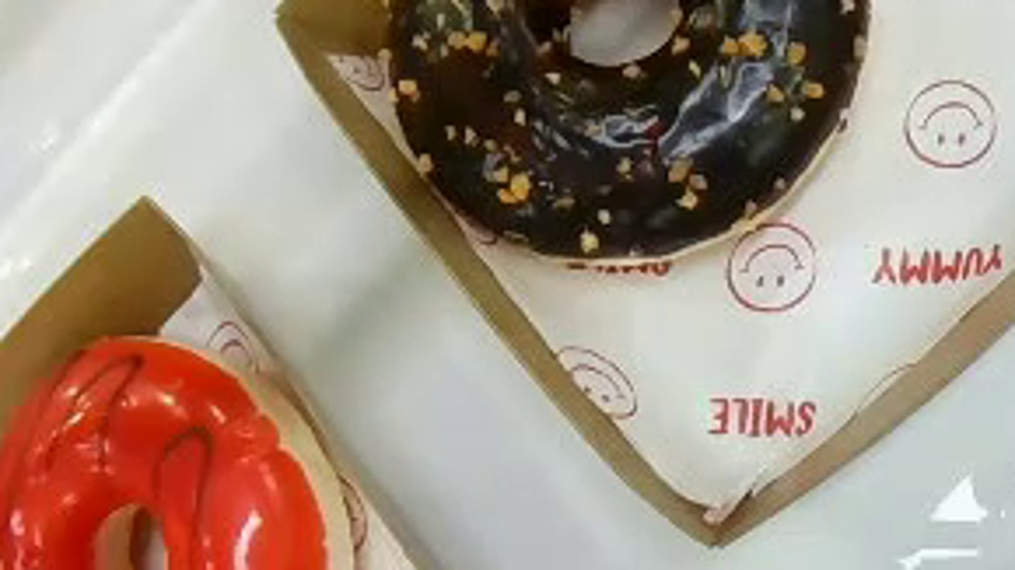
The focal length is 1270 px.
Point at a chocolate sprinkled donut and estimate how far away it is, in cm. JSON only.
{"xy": [579, 159], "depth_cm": 22.5}
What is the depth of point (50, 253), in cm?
27.5
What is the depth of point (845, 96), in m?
0.225
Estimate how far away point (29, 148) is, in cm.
27.8
